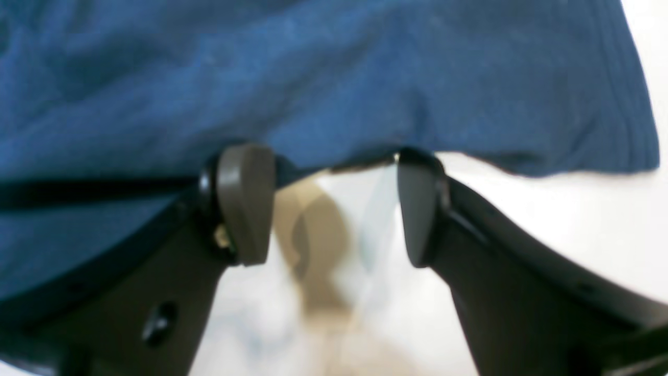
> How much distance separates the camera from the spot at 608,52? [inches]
roughly 4.3 in
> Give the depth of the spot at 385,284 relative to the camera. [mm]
roughly 119 mm
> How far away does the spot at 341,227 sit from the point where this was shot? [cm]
roughly 11.7 cm
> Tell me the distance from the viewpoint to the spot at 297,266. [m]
roughly 0.118 m
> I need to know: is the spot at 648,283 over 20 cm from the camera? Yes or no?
no
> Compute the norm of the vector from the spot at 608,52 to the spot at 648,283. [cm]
roughly 9.7 cm
